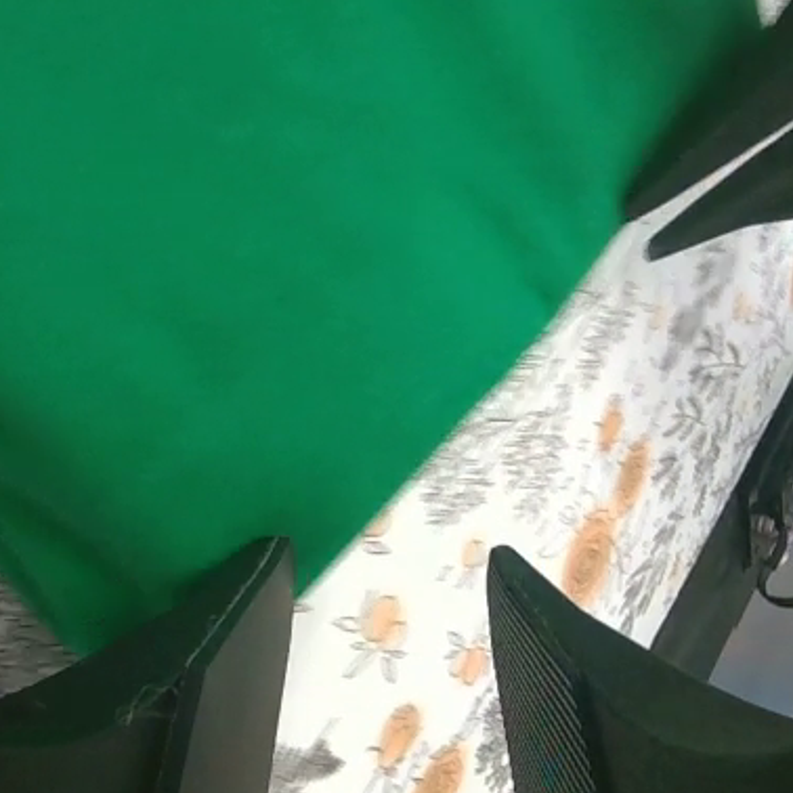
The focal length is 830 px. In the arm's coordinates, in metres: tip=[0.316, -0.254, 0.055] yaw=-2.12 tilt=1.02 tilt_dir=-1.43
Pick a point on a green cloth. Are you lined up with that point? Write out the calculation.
Green cloth: pixel (166, 242)
Going straight down, the gripper lands at: (273, 520)
Gap right in the image: about -0.021 m
Gap up in the image: about 0.055 m
Image right, in the arm's axes = (cos(yaw), sin(yaw)) = (cos(-2.12), sin(-2.12)) = (-0.522, -0.853)
Image up, in the arm's axes = (-sin(yaw), cos(yaw)) = (0.853, -0.522)
Move = gap right * image right + gap up * image up = -0.021 * (-0.522, -0.853) + 0.055 * (0.853, -0.522) = (0.058, -0.011) m
Goal = tip + move = (0.316, -0.254) + (0.058, -0.011) = (0.374, -0.265) m
Distance to move = sqrt(0.058^2 + (-0.011)^2) = 0.059 m
Lined up (within 0.02 m)? 0.059 >= 0.02, so no
